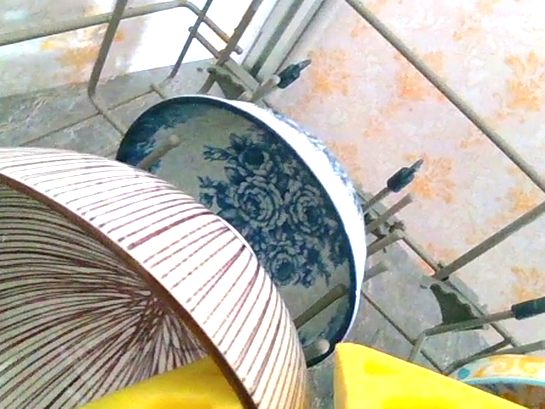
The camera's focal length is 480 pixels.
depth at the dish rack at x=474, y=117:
232 mm.
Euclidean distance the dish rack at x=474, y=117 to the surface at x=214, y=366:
200 mm.
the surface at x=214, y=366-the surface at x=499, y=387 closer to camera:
The surface at x=214, y=366.
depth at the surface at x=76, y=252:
117 mm.
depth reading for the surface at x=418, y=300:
384 mm.
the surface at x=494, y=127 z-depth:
390 mm.
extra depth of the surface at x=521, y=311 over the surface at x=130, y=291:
126 mm.
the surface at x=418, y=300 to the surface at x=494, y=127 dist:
159 mm.
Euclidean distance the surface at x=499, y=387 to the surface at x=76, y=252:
185 mm.
